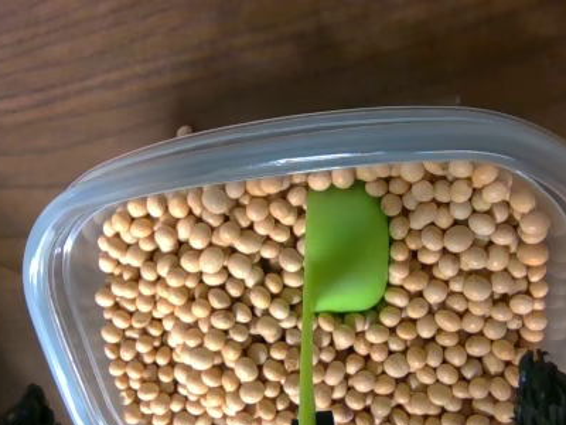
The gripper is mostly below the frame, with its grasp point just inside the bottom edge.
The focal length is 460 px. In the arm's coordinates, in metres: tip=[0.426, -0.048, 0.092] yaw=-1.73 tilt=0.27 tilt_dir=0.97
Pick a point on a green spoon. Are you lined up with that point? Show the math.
Green spoon: pixel (345, 281)
Where the gripper would land: (311, 317)
Error right in the picture ≈ 0.011 m
Error up in the picture ≈ 0.014 m
Picture right, in the arm's axes = (cos(yaw), sin(yaw)) = (cos(-1.73), sin(-1.73)) = (-0.159, -0.987)
Picture up, in the arm's axes = (-sin(yaw), cos(yaw)) = (0.987, -0.159)
Move = error right × picture right + error up × picture up = 0.011 × (-0.159, -0.987) + 0.014 × (0.987, -0.159) = (0.012, -0.013) m
Target = tip + move = (0.426, -0.048) + (0.012, -0.013) = (0.438, -0.061) m
Distance to move = √(0.012² + (-0.013)²) = 0.018 m
Lined up (within 0.02 m)? 0.018 < 0.02, so yes
